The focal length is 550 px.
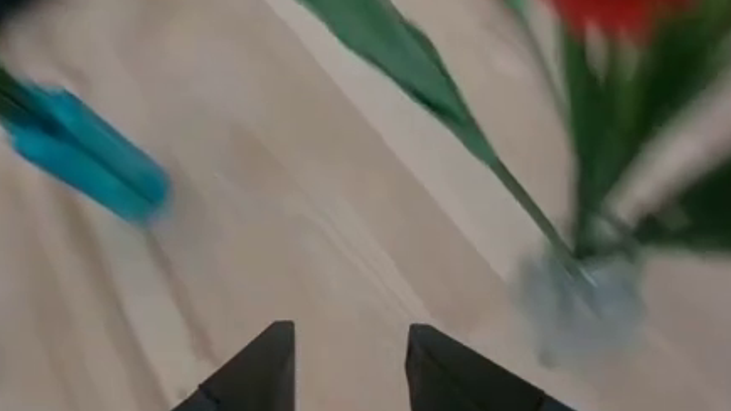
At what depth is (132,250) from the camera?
1.367 feet

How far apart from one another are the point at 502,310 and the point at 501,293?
0.41 inches

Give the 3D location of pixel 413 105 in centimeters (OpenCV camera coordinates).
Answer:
(3.3, -7.2, 40.8)

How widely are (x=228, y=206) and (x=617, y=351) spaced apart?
27.6 centimetres

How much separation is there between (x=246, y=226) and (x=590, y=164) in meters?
0.262

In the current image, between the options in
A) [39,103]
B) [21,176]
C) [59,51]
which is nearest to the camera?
[39,103]

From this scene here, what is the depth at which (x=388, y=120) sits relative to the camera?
40.8 centimetres

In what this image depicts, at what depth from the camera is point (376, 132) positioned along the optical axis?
0.407m

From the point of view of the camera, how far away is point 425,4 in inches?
17.41

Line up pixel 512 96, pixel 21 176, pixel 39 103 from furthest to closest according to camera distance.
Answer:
pixel 21 176
pixel 512 96
pixel 39 103

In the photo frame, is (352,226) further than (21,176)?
No

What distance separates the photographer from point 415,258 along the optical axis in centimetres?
36.2

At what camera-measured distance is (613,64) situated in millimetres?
174

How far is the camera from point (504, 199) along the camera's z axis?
36.4 cm

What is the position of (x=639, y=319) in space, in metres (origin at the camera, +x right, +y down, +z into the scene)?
(0.152, 0.064, 0.319)

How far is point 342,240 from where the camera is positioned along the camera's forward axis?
37.9 centimetres

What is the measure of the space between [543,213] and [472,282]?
59mm

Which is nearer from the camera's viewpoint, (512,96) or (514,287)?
(514,287)

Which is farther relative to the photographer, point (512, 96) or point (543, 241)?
point (512, 96)

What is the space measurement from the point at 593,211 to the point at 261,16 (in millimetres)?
357

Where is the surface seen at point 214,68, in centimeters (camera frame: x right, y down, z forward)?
(-13.1, -11.9, 47.0)

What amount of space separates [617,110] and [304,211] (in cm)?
24.7

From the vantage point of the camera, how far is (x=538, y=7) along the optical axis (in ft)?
1.366
